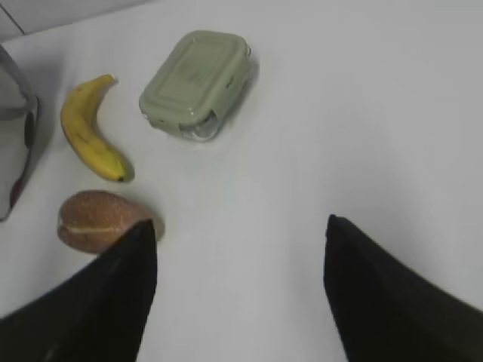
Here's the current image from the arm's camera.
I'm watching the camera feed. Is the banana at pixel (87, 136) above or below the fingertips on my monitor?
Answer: above
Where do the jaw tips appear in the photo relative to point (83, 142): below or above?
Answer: below
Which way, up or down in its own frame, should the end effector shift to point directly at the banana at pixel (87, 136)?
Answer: down
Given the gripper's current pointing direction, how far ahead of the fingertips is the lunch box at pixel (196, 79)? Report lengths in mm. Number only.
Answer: 341
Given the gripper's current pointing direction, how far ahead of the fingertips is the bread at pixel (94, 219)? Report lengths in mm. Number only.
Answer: 218
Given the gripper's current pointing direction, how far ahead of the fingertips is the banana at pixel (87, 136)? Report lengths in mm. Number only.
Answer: 351
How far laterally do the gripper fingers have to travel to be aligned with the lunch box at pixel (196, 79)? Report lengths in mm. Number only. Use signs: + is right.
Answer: -44
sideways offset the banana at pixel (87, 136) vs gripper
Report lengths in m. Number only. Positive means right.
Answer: -0.187
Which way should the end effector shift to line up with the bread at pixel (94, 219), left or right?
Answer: left
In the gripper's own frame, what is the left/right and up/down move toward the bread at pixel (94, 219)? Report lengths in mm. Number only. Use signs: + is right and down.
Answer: (-140, 127)
